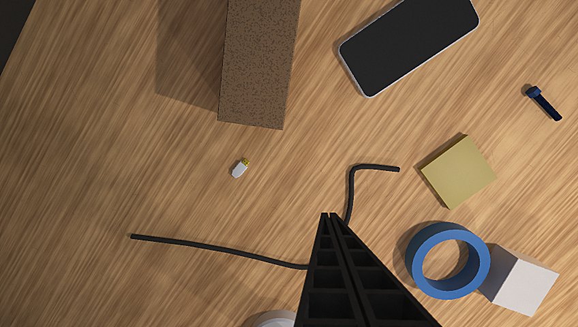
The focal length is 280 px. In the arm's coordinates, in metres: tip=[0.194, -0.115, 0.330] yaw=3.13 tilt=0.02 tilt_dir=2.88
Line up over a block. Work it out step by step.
Block: at (516, 281)
Spot straight below the gripper: (301, 142)
Offset right in the picture ≈ 0.278 m
Offset up in the picture ≈ -0.172 m
Picture right, in the arm's axes = (cos(yaw), sin(yaw)) = (cos(3.13), sin(3.13)) = (-1.000, 0.012)
Picture up, in the arm's axes = (-sin(yaw), cos(yaw)) = (-0.012, -1.000)
Move = offset right · picture right + offset up · picture up = 0.278 · (-1.000, 0.012) + (-0.172) · (-0.012, -1.000) = (-0.276, 0.175) m
New position = tip + move = (0.194, -0.115) + (-0.276, 0.175) = (-0.082, 0.060) m
Length of the move = √((-0.276)² + 0.175²) = 0.327 m
Lined up before moving (within 0.02 m)? 0.327 ≥ 0.02, so no
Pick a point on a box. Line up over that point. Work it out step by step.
Box: at (257, 61)
Spot straight below the gripper: (301, 142)
Offset right in the picture ≈ -0.046 m
Offset up in the picture ≈ 0.088 m
Picture right, in the arm's axes = (cos(yaw), sin(yaw)) = (cos(3.13), sin(3.13)) = (-1.000, 0.012)
Picture up, in the arm's axes = (-sin(yaw), cos(yaw)) = (-0.012, -1.000)
Move = offset right · picture right + offset up · picture up = -0.046 · (-1.000, 0.012) + 0.088 · (-0.012, -1.000) = (0.045, -0.089) m
New position = tip + move = (0.194, -0.115) + (0.045, -0.089) = (0.239, -0.204) m
Length of the move = √(0.045² + (-0.089)²) = 0.100 m
Lined up before moving (within 0.02 m)? 0.100 ≥ 0.02, so no
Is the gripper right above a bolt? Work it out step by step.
Bolt: at (543, 102)
Spot straight below the gripper: (301, 142)
Offset right in the picture ≈ 0.294 m
Offset up in the picture ≈ 0.051 m
Picture right, in the arm's axes = (cos(yaw), sin(yaw)) = (cos(3.13), sin(3.13)) = (-1.000, 0.012)
Picture up, in the arm's axes = (-sin(yaw), cos(yaw)) = (-0.012, -1.000)
Move = offset right · picture right + offset up · picture up = 0.294 · (-1.000, 0.012) + 0.051 · (-0.012, -1.000) = (-0.295, -0.047) m
New position = tip + move = (0.194, -0.115) + (-0.295, -0.047) = (-0.101, -0.162) m
Length of the move = √((-0.295)² + (-0.047)²) = 0.299 m
Lined up (within 0.02 m)? 0.299 ≥ 0.02, so no
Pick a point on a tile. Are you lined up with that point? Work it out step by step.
Tile: at (457, 172)
Spot straight below the gripper: (301, 142)
Offset right in the picture ≈ 0.201 m
Offset up in the picture ≈ -0.037 m
Picture right, in the arm's axes = (cos(yaw), sin(yaw)) = (cos(3.13), sin(3.13)) = (-1.000, 0.012)
Picture up, in the arm's axes = (-sin(yaw), cos(yaw)) = (-0.012, -1.000)
Move = offset right · picture right + offset up · picture up = 0.201 · (-1.000, 0.012) + (-0.037) · (-0.012, -1.000) = (-0.201, 0.039) m
New position = tip + move = (0.194, -0.115) + (-0.201, 0.039) = (-0.007, -0.076) m
Length of the move = √((-0.201)² + 0.039²) = 0.205 m
Lined up (within 0.02 m)? 0.205 ≥ 0.02, so no
